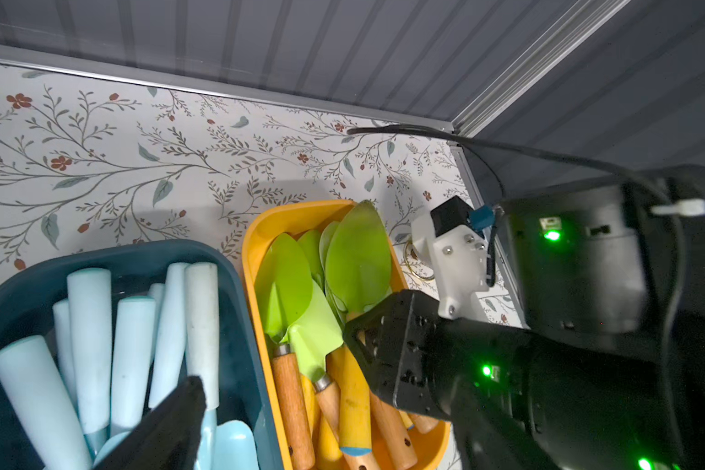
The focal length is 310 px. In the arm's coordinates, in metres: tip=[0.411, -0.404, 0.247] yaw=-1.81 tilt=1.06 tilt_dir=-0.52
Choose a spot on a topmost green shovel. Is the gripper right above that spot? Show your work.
Topmost green shovel: at (356, 251)
Where the gripper would land: (213, 401)
Offset right in the image: about 0.103 m
Offset up in the image: about 0.119 m
Image right, in the arm's axes = (cos(yaw), sin(yaw)) = (cos(-1.81), sin(-1.81)) = (-0.237, -0.972)
Image up, in the arm's axes = (-sin(yaw), cos(yaw)) = (0.972, -0.237)
Move = offset right * image right + offset up * image up = 0.103 * (-0.237, -0.972) + 0.119 * (0.972, -0.237) = (0.091, -0.128) m
New position = tip + move = (0.411, -0.404) + (0.091, -0.128) = (0.502, -0.532) m
Length of the move = sqrt(0.091^2 + (-0.128)^2) = 0.157 m
Lined up (within 0.02 m)? 0.157 >= 0.02, so no
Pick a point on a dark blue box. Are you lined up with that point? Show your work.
Dark blue box: at (101, 256)
Where the gripper would land: (213, 401)
Offset right in the image: about -0.103 m
Offset up in the image: about 0.086 m
Image right, in the arm's axes = (cos(yaw), sin(yaw)) = (cos(-1.81), sin(-1.81)) = (-0.237, -0.972)
Image up, in the arm's axes = (-sin(yaw), cos(yaw)) = (0.972, -0.237)
Move = offset right * image right + offset up * image up = -0.103 * (-0.237, -0.972) + 0.086 * (0.972, -0.237) = (0.108, 0.080) m
New position = tip + move = (0.411, -0.404) + (0.108, 0.080) = (0.519, -0.324) m
Length of the move = sqrt(0.108^2 + 0.080^2) = 0.134 m
Lined up (within 0.02 m)? 0.134 >= 0.02, so no
